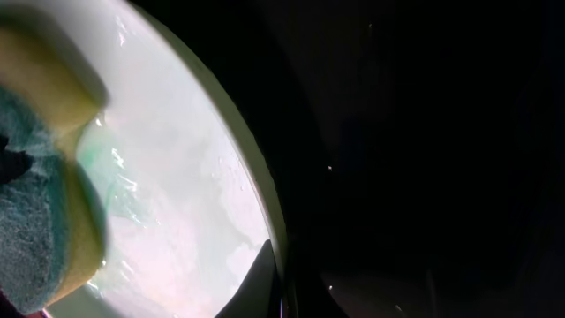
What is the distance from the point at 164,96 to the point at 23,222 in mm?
84

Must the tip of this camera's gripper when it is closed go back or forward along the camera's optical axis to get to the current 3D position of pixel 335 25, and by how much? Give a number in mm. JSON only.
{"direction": "back", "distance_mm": 22}

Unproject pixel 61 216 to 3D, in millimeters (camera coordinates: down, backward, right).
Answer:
(26, -124, -96)

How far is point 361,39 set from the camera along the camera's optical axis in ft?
0.23

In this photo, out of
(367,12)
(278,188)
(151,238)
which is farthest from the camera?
(151,238)

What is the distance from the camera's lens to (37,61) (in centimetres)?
11.0

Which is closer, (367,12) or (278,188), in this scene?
(367,12)

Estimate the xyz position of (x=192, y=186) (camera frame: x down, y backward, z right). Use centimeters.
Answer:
(1.1, -10.8, -3.3)

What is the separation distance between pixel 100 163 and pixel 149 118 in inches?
1.63

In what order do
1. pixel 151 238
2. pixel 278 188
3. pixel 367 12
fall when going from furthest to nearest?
pixel 151 238 → pixel 278 188 → pixel 367 12

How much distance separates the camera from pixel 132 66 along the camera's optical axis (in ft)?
0.33

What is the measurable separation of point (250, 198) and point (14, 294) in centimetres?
12.0

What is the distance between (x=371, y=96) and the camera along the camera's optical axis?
75 millimetres

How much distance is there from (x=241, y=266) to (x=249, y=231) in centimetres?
1.7

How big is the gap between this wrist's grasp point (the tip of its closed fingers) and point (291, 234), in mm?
11

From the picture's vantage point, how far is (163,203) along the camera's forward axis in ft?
0.39

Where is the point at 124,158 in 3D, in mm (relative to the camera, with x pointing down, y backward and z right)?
(0, -120, -65)

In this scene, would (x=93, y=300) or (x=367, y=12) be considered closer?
(x=367, y=12)

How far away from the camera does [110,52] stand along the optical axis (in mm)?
103

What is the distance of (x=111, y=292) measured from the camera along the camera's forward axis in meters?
0.16

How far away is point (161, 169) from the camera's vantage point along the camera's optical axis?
112 millimetres

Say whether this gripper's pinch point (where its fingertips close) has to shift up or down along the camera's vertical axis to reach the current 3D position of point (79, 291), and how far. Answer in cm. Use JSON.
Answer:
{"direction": "down", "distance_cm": 4.5}

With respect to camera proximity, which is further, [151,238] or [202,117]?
[151,238]

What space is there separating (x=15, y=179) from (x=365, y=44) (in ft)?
0.46

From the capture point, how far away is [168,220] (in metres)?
0.12

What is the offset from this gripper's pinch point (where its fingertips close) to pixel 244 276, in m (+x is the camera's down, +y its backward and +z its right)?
(0.011, -0.015, -0.013)

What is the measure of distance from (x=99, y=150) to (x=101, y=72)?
0.04 meters
